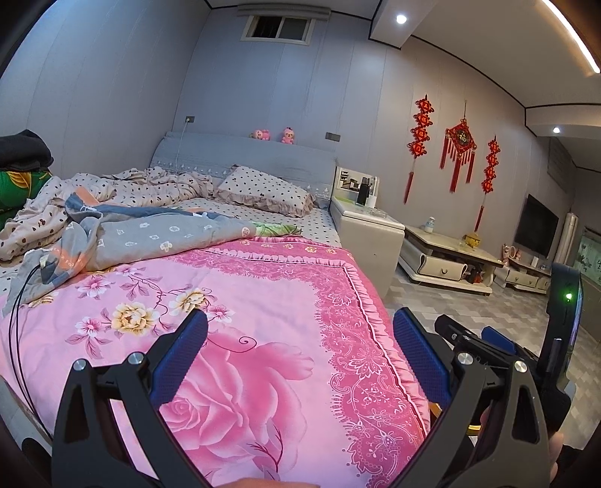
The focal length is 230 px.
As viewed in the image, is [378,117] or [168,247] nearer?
[168,247]

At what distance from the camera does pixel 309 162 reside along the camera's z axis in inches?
86.11

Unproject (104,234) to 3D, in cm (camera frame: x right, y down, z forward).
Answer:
(-63.2, -3.0, 54.1)

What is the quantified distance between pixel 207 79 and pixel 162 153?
106.7cm

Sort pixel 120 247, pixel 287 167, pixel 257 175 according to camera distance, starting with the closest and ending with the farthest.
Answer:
pixel 120 247 < pixel 257 175 < pixel 287 167

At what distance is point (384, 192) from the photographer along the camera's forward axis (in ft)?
8.175

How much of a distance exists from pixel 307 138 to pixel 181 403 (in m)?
2.533

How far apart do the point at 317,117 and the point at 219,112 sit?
1143 millimetres

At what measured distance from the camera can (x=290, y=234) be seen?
3.840ft

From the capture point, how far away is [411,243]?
2.306 m

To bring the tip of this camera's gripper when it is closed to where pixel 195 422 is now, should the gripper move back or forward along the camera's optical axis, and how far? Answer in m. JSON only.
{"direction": "forward", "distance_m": 0.071}

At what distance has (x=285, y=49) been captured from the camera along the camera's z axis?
78.49 inches

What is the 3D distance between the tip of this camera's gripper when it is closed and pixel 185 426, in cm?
24.7

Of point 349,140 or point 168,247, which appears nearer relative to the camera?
point 168,247

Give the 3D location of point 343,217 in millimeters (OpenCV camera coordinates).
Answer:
(264, -163, 1439)

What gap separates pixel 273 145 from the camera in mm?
2239

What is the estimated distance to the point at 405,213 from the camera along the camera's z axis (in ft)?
8.374

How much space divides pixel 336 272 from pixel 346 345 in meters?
0.346

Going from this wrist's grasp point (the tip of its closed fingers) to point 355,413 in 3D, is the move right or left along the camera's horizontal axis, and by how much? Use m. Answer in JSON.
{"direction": "right", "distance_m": 0.078}

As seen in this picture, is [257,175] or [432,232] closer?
[257,175]

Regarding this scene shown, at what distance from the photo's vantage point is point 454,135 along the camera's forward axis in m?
2.213

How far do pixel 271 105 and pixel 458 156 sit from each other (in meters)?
2.372

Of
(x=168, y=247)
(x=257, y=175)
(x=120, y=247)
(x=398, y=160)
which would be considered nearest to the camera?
(x=120, y=247)

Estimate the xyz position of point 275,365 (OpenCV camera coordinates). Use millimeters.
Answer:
(-44, 204, 346)

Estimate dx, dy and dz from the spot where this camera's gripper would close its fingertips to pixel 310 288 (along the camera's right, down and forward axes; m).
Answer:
(0.024, 0.090, 0.499)

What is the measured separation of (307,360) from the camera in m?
0.369

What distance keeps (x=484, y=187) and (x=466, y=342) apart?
3.414 m
